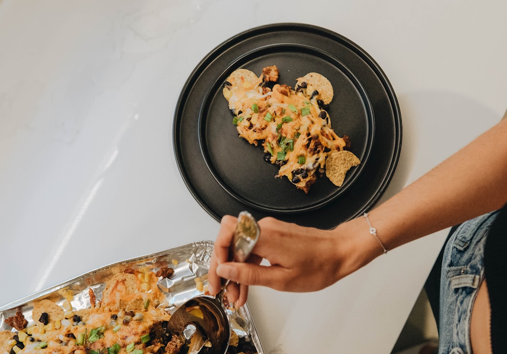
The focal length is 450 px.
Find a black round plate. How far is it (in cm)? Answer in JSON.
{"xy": [244, 163], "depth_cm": 59.9}
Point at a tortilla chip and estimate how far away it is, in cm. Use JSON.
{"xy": [241, 81], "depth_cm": 60.2}
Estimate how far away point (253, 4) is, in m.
0.652
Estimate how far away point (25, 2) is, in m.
0.609
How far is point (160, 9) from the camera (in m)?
0.665
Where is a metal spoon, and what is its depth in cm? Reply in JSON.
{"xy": [215, 304], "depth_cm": 51.0}
